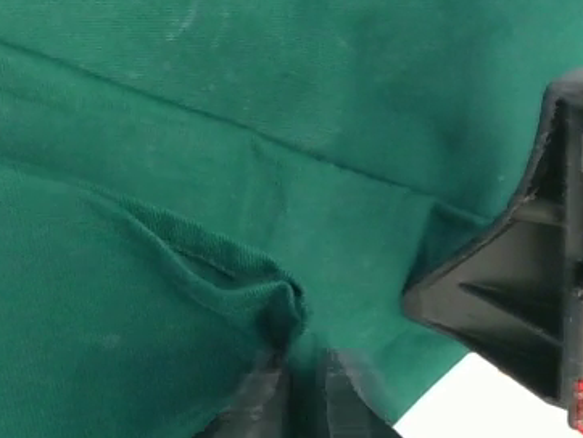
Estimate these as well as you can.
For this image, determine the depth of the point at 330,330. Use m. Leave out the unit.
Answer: 0.227
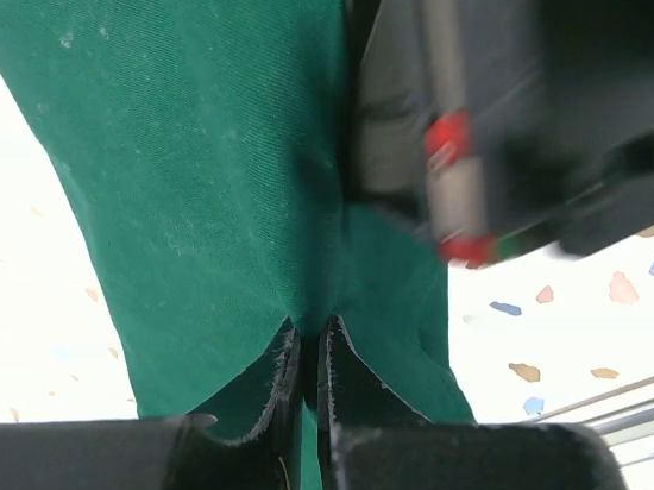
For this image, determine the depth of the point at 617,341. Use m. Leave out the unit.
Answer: 0.226
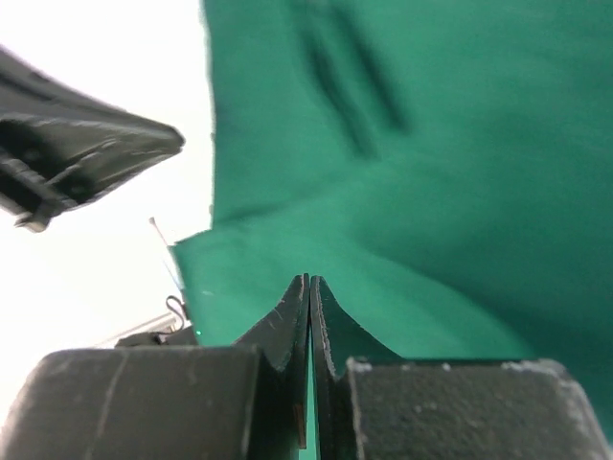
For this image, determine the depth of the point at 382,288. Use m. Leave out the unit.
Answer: 0.192
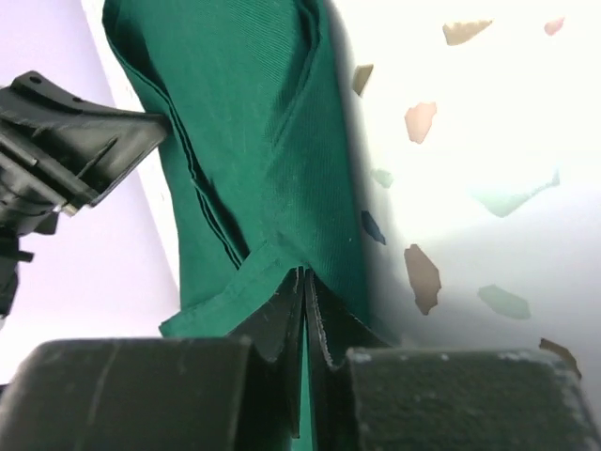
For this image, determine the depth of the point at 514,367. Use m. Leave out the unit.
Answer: 0.032
